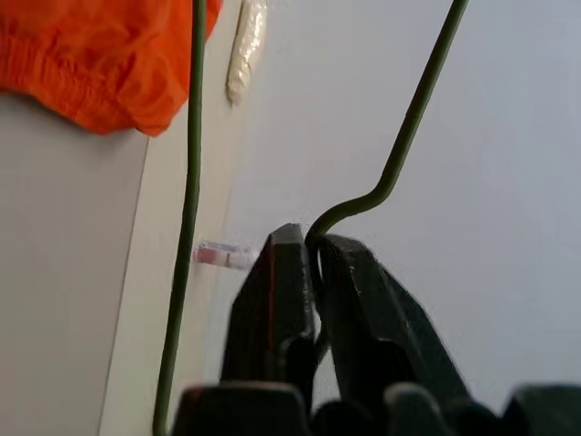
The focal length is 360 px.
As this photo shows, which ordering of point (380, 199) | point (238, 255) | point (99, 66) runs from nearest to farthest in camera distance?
point (380, 199), point (99, 66), point (238, 255)

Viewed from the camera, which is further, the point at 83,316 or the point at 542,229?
the point at 542,229

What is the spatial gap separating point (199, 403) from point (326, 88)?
734 mm

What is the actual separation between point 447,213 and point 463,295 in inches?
6.34

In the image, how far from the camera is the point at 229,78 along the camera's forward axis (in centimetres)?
56.9

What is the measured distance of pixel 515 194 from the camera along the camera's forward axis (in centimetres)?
69.7

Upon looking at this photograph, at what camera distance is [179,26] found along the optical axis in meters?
0.345

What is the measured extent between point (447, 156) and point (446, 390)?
2.358 feet

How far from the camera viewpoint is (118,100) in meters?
0.249

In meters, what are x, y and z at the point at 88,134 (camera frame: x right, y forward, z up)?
(-0.153, 0.270, 0.063)

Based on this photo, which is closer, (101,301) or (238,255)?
(101,301)

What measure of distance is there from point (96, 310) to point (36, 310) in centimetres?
7.3

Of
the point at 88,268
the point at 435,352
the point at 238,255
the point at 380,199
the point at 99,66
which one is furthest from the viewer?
the point at 238,255

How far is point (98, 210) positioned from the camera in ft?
0.980

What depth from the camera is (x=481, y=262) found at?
699mm

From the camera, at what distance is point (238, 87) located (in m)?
0.580

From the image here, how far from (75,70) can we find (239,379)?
227mm

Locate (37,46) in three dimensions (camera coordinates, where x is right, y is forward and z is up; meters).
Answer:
(-0.132, 0.185, 0.090)

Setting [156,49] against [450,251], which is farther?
[450,251]

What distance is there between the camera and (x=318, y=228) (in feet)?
0.322

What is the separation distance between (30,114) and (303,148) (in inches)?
21.33

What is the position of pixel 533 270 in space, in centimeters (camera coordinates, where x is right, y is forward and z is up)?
(47.1, 69.5, -10.2)

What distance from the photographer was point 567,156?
69.3 centimetres
